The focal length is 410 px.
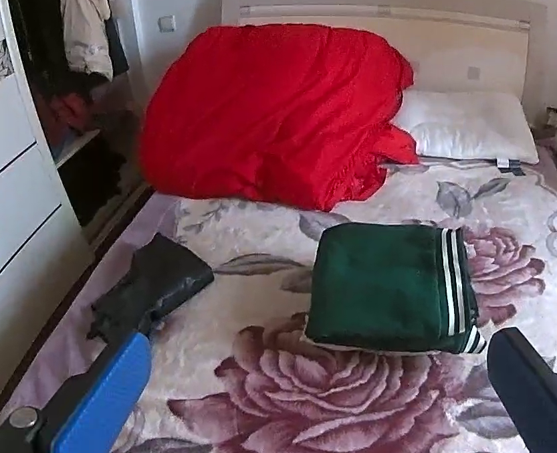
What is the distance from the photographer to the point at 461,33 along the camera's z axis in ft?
3.356

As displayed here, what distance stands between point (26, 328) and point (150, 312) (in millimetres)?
653

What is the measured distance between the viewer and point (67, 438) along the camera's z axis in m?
0.074

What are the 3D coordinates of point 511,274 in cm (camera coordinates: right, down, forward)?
(43.2, 9.5, 66.5)

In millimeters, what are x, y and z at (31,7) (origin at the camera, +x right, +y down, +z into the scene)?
(-831, -693, 1002)

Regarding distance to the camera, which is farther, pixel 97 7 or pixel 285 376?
pixel 97 7

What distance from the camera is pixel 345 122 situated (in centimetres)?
91.2

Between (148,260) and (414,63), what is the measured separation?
943 mm

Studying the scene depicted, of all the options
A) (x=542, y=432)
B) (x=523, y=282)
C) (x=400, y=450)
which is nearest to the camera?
(x=542, y=432)

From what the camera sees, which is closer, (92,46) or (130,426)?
(130,426)

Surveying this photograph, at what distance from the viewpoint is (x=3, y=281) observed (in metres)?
0.913

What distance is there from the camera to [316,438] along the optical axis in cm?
47.4

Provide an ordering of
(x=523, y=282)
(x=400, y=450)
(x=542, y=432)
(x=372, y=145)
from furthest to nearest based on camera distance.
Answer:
(x=372, y=145) > (x=523, y=282) > (x=400, y=450) > (x=542, y=432)

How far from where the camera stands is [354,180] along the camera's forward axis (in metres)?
0.910

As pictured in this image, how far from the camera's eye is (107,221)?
1.436 metres

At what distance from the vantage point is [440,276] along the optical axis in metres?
0.537

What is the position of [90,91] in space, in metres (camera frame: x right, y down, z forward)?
(-0.707, -0.486, 1.328)

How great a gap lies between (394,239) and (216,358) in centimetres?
33.1

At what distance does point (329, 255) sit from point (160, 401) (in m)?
0.341

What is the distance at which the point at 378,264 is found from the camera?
582mm

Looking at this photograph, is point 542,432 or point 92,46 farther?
point 92,46

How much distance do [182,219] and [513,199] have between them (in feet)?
2.538

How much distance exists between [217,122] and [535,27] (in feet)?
3.254
